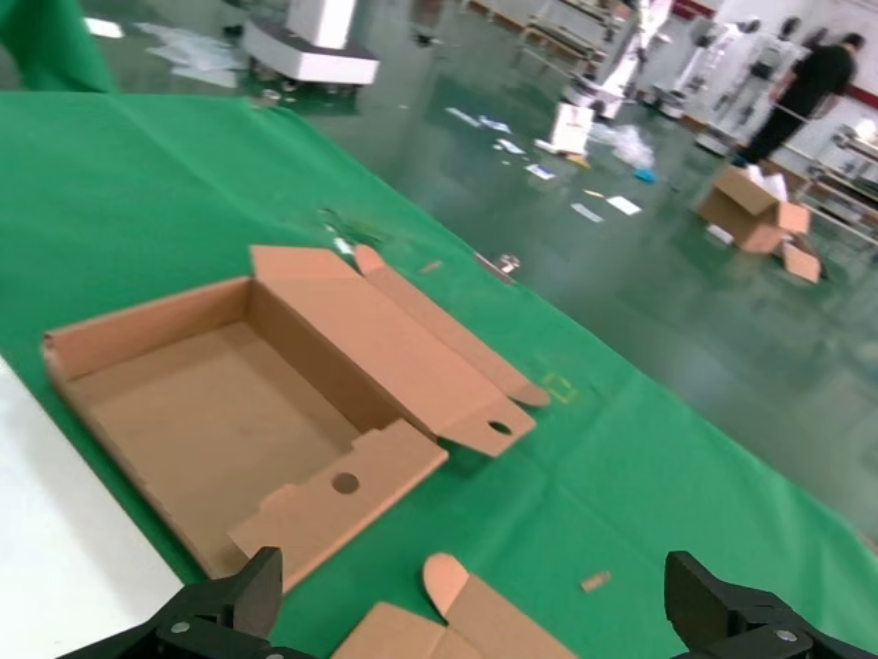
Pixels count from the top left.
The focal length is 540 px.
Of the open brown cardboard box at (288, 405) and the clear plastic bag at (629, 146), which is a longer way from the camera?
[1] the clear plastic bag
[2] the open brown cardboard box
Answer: [1]
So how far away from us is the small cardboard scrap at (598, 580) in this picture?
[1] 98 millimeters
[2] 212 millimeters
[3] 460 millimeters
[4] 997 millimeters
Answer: [3]
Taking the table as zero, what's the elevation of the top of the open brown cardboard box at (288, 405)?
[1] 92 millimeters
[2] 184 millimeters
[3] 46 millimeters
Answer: [3]
